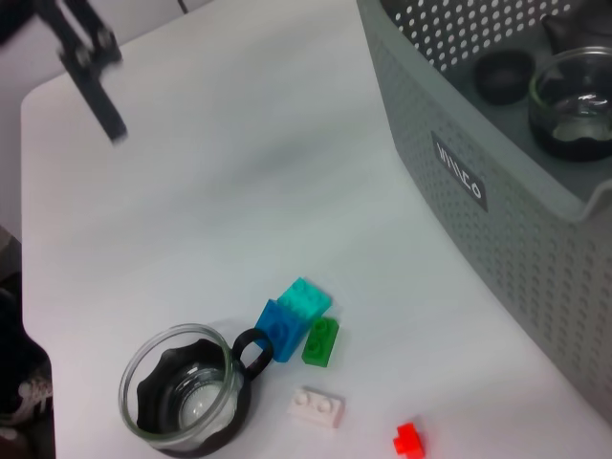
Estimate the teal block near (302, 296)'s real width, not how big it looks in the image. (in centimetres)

Something like 3.2cm.

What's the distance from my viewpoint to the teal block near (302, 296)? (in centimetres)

Estimated at 41.0cm.

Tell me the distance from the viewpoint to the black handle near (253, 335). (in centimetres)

That's 37.1cm.

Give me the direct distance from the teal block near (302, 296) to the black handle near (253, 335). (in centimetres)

The distance is about 5.3cm.

